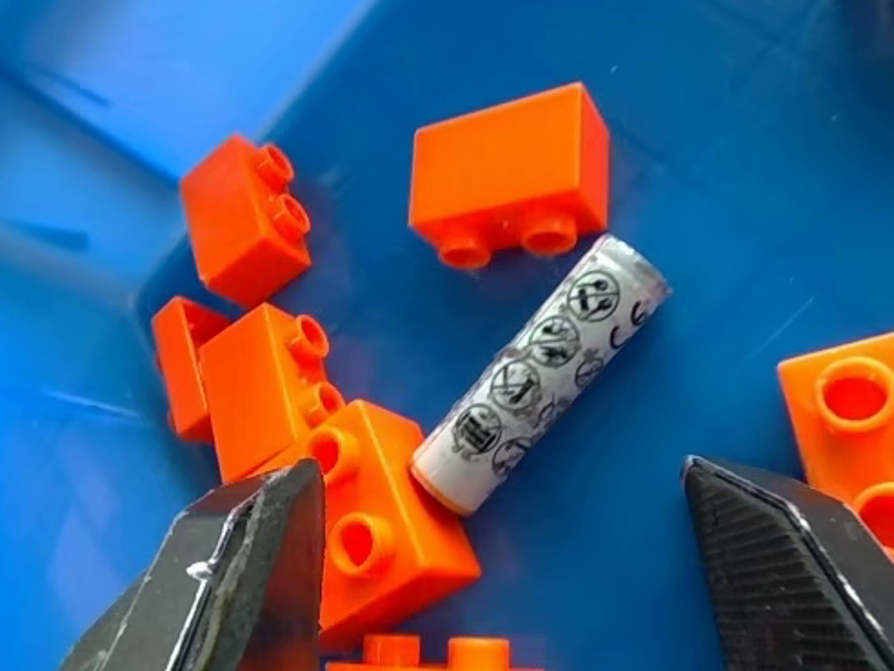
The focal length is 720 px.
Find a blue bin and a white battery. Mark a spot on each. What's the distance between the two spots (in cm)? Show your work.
Blue bin: at (811, 131), depth ≈ 10.6 cm
White battery: at (607, 295), depth ≈ 10.4 cm
Offset in the image plane ≈ 4.0 cm
Depth offset = 10.6 − 10.4 = 0.2 cm
Distance = √(offset in the image plane² + depth offset²) = √(4.0² + 0.2²) = 4.0 cm
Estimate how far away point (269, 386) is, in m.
0.122
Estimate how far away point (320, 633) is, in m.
0.109
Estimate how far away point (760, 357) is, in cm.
10.2
